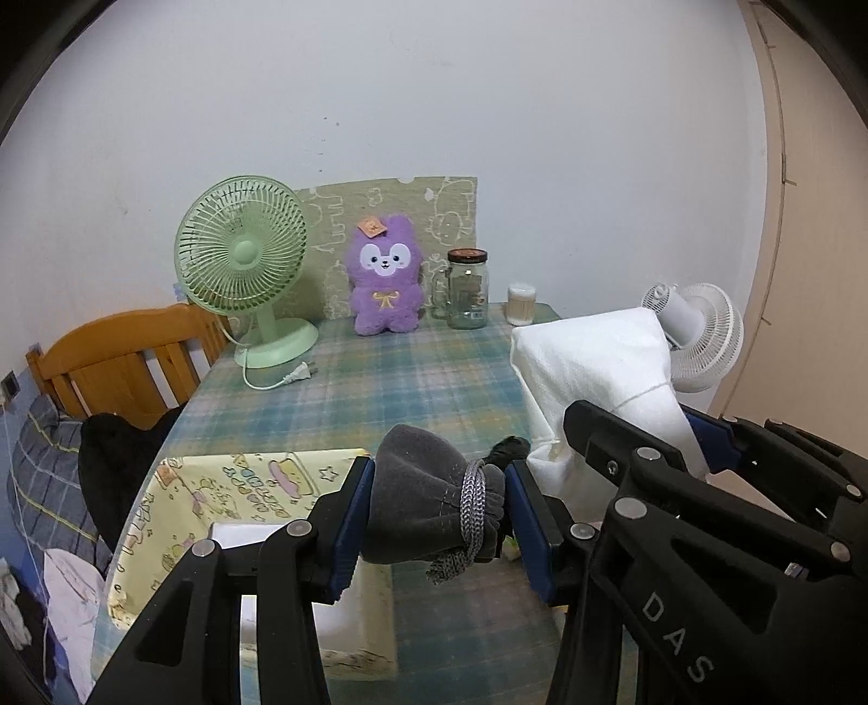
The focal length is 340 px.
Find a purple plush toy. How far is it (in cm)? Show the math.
Position in the image: (387, 297)
Endpoints: (349, 277), (418, 271)
Size in pixels = sqrt((418 - 349)^2 + (277 - 271)^2) = 69 px
Physical size: about 12.6 cm
Depth = focal length * physical size / size in pixels = 340 * 12.6 / 69 = 62.1 cm
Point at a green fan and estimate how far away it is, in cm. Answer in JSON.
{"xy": [242, 236], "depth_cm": 37.5}
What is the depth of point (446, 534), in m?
0.100
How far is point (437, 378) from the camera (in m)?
0.482
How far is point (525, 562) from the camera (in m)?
0.083
